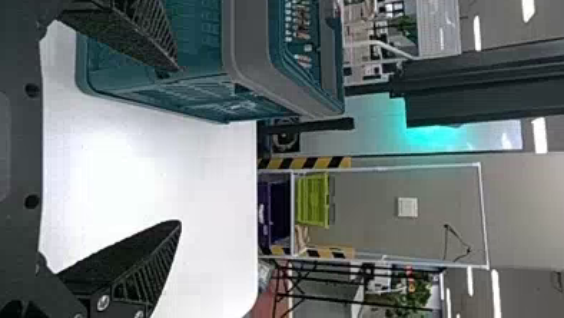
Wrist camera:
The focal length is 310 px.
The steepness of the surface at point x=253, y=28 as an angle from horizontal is 90 degrees.
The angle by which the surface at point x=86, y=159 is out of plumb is 90 degrees.
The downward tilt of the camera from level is 22 degrees.
